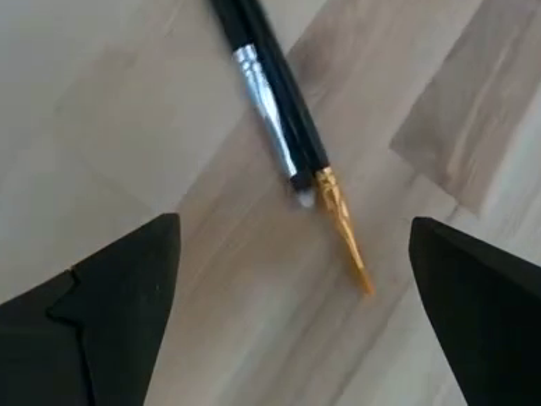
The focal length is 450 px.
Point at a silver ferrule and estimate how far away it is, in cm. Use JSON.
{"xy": [261, 94], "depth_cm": 13.6}
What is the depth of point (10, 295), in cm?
12.4
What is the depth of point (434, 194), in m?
0.150
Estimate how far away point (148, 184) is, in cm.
13.2
